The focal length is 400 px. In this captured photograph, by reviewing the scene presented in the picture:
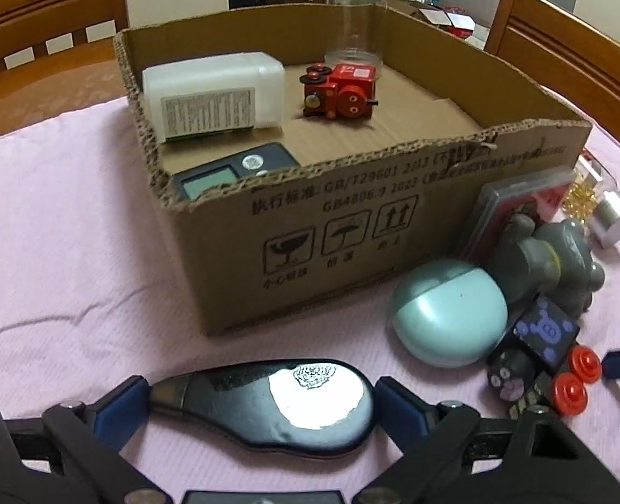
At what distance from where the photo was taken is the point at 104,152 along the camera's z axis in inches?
9.73

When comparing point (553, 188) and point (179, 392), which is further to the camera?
point (553, 188)

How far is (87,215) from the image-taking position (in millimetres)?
205

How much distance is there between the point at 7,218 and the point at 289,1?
3.806 m

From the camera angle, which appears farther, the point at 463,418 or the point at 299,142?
the point at 299,142

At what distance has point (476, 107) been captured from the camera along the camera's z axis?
11.17 inches

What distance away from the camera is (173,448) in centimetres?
12.7

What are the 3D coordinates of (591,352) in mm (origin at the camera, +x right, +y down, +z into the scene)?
(130, 41, 144)

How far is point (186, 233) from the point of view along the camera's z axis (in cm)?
11.3

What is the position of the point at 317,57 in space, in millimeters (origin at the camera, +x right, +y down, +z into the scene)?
(11, -187, 352)

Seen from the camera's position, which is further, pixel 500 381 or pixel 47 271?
pixel 47 271

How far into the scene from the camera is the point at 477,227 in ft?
0.600

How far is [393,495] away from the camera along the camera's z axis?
0.059 m

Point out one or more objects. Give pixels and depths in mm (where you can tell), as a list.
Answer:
- white bottle (213, 96): 209 mm
- red toy train (339, 88): 252 mm
- clear jar (355, 18)
- cardboard box (320, 227): 141 mm

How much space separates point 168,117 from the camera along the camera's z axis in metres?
0.206

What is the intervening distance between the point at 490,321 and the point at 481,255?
5.0 cm

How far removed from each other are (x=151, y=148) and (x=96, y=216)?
0.349 feet

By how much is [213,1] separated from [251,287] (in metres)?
2.088
